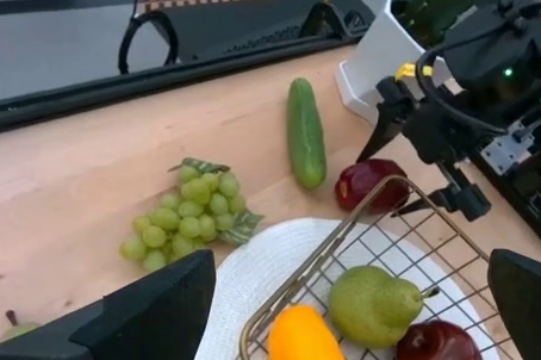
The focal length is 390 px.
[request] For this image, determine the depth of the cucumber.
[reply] 46.0 cm
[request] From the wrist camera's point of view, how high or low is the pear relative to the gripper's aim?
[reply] 14.9 cm down
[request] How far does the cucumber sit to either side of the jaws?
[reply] 2.2 cm to the left
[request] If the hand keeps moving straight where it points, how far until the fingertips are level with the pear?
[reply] 19.5 cm
